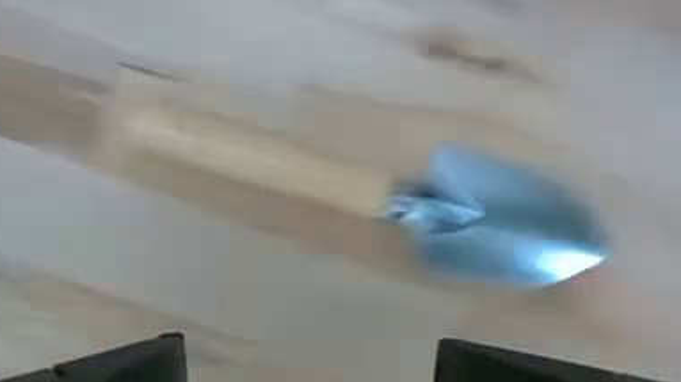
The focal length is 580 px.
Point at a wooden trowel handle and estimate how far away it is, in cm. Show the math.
Pixel: (205, 143)
Opposite edges: (128, 119), (389, 197)
Size in the image = sqrt((389 - 128)**2 + (197 - 119)**2) = 272 px
Physical size ~ 9.9 cm
Distance from the camera = focal length * physical size / size in the image = 580 * 9.9 / 272 = 21.1 cm
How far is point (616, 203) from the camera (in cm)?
20.9
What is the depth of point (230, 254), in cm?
21.9
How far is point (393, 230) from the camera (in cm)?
21.5
